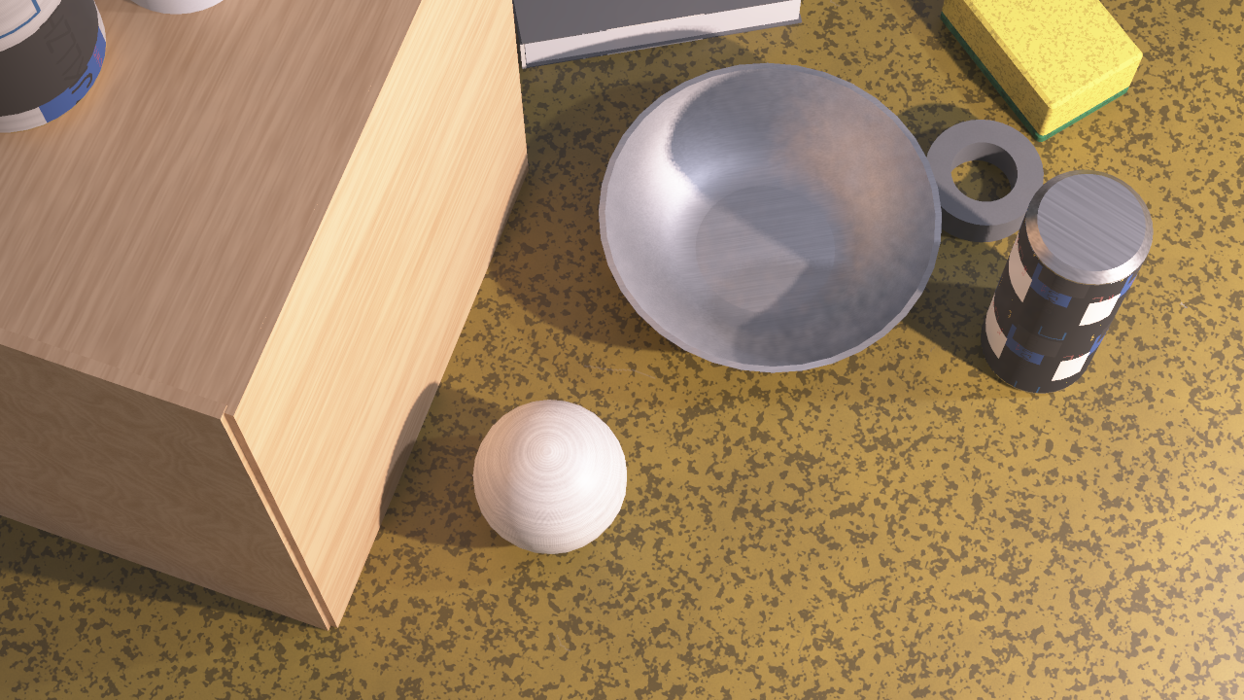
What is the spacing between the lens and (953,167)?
3.444 ft

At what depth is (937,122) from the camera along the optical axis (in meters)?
1.062

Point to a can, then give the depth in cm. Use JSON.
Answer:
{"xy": [1065, 279], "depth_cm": 88.8}

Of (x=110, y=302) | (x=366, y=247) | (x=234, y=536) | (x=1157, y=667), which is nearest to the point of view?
(x=110, y=302)

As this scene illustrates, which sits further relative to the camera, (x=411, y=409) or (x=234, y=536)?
(x=411, y=409)

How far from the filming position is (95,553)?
3.213 feet

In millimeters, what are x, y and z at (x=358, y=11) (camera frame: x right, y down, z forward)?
(-95, -122, 771)

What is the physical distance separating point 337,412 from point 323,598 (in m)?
0.113

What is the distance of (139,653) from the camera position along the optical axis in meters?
0.962

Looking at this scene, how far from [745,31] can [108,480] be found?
1.351 feet

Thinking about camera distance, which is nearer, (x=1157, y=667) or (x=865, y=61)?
(x=1157, y=667)

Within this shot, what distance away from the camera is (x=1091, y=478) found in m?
0.991

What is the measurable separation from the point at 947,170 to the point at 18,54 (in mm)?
480

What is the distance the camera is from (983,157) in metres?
1.051

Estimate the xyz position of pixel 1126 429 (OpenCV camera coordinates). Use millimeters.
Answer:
(236, 37, 1000)

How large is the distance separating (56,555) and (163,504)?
15.2 centimetres

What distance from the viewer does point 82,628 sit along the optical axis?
96.6 cm

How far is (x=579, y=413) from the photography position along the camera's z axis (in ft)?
3.095
